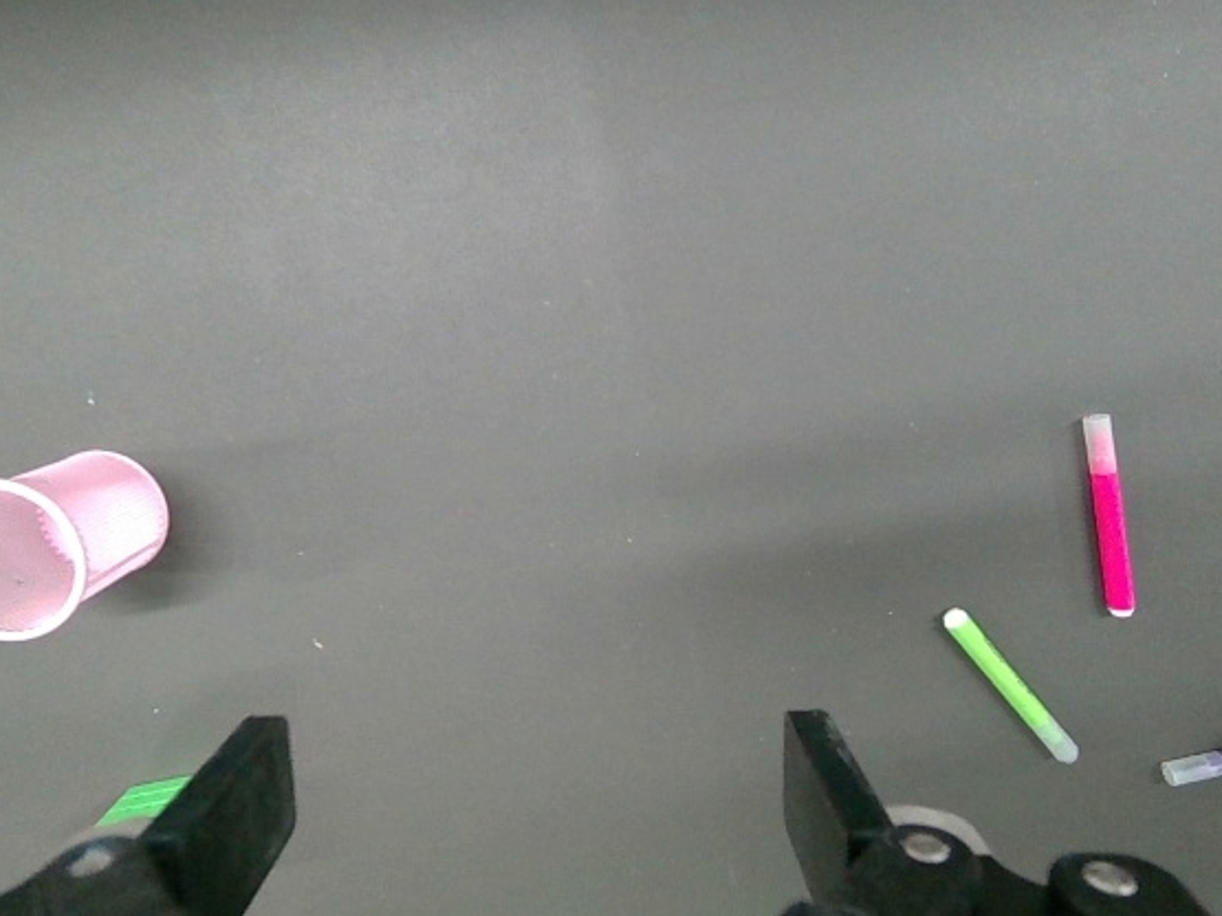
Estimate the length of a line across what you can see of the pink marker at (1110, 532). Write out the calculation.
Physical span ≈ 13.1 cm
Opposite edges: (1095, 414), (1122, 617)
Span in the image = √((1122 − 1095)² + (617 − 414)²) = 205 px
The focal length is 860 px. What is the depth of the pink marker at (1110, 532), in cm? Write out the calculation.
Depth = focal length × physical span / span in the image = 860 × 13.1 / 205 = 55.0 cm
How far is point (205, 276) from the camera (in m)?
0.511
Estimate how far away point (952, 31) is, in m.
0.480
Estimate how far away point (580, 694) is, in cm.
55.5
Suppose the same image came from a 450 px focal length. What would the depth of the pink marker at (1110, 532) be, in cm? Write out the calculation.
Depth = focal length × physical span / span in the image = 450 × 13.1 / 205 = 28.8 cm
